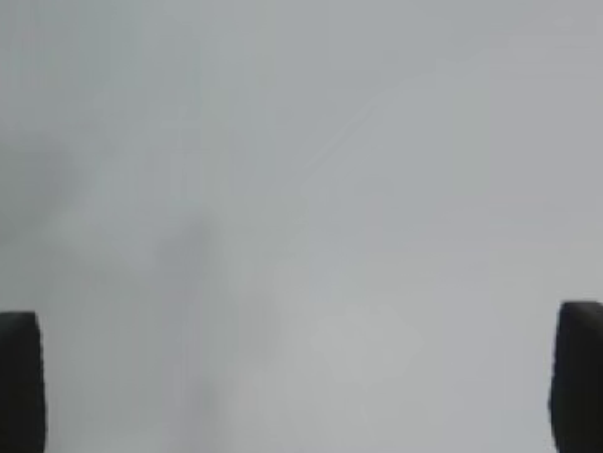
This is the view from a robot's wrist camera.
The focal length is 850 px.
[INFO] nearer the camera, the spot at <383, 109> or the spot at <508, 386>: spot at <508, 386>
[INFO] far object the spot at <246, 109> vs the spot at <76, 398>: spot at <246, 109>
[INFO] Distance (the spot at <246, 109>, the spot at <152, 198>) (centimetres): 7.4
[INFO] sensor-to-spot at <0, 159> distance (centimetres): 43.2
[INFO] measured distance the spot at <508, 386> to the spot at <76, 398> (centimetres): 17.6
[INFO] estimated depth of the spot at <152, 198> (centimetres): 41.7
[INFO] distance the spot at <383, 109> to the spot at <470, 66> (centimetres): 5.9
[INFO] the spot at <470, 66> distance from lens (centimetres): 46.7
